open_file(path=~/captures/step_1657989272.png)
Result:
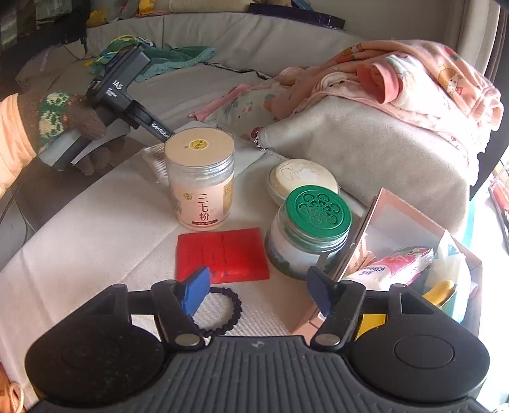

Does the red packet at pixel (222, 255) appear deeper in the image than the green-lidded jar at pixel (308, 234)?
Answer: yes
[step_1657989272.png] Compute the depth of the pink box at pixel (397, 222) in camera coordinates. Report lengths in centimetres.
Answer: 28.1
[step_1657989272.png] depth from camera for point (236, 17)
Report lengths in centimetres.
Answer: 75.5
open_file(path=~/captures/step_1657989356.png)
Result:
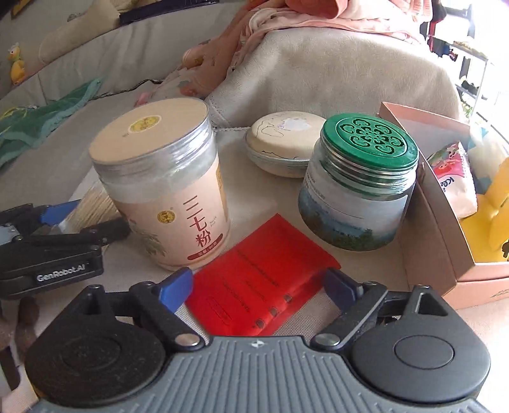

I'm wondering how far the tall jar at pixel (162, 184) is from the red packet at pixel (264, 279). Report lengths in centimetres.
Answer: 9.1
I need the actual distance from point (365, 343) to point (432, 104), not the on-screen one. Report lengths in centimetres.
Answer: 31.5
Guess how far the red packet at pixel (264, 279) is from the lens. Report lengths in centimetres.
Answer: 15.7
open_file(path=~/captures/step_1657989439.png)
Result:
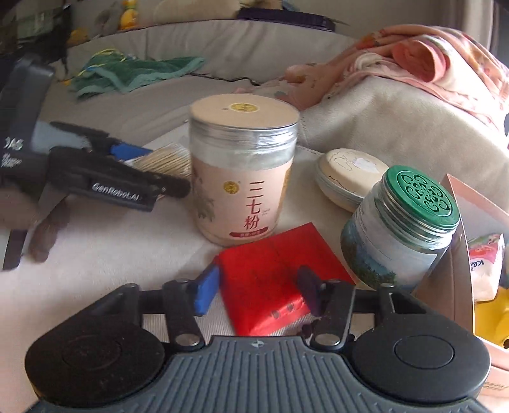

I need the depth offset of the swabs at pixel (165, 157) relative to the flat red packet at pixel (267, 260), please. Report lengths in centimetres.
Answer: 6.5
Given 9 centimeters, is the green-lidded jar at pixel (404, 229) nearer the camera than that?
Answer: no
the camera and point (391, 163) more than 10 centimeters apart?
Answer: yes
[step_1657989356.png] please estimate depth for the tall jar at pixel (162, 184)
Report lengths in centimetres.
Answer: 10.9
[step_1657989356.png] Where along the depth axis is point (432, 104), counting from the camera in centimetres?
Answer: 22.0
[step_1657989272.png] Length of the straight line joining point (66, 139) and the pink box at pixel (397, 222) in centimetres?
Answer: 43.2
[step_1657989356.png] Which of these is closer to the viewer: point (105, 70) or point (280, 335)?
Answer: point (280, 335)
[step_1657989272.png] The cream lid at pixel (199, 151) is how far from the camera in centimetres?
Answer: 22.3
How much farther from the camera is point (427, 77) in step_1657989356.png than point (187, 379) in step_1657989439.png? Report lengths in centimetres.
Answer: 16.1
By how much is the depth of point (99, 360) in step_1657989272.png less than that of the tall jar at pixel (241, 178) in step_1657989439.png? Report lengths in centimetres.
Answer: 10.0
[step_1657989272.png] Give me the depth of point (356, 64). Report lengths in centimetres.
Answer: 29.9
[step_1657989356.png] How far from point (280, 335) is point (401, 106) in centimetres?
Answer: 24.7
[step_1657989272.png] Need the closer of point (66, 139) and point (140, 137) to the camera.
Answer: point (66, 139)
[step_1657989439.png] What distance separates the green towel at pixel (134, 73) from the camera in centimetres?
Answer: 71.0
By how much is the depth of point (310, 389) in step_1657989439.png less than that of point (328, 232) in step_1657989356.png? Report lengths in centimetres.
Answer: 11.4
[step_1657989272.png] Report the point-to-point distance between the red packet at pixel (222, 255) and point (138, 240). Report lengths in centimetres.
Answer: 10.7
